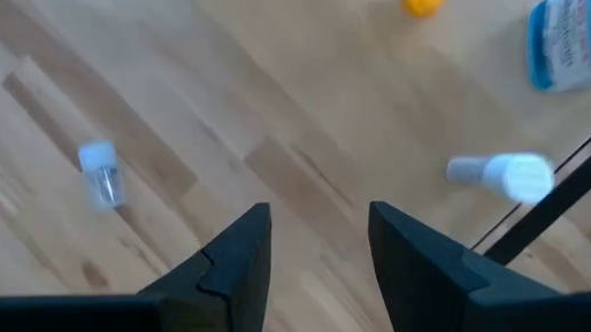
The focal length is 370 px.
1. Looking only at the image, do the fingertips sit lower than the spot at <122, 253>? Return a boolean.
False.
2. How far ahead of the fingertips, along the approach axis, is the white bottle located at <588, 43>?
6.7 cm more.
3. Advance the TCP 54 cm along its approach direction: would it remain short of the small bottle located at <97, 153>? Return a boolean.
false
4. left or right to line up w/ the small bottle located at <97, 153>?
I'd say left.
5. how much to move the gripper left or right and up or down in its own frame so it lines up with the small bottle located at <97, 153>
The sideways and vertical offset from the gripper's axis to the small bottle located at <97, 153> is 20.1 cm left and 7.2 cm down.
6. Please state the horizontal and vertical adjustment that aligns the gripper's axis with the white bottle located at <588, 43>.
Move the gripper 11.5 cm right and 4.5 cm up.
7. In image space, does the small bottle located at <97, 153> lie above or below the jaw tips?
The small bottle located at <97, 153> appears above the jaw tips in the picture.
